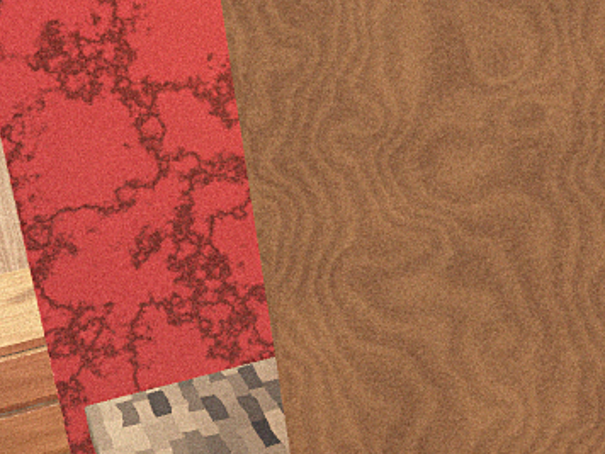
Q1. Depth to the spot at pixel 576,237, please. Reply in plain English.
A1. Looking through the camera, the spot at pixel 576,237 is about 0.594 m away.

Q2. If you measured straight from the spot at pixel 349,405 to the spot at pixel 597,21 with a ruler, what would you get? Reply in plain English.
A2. A straight line from the spot at pixel 349,405 to the spot at pixel 597,21 would be 0.217 m long.

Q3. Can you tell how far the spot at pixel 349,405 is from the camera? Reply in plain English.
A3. The spot at pixel 349,405 sits 0.630 m from the camera.

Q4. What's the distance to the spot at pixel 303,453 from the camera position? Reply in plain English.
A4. The camera sees the spot at pixel 303,453 at a depth of 0.640 m.

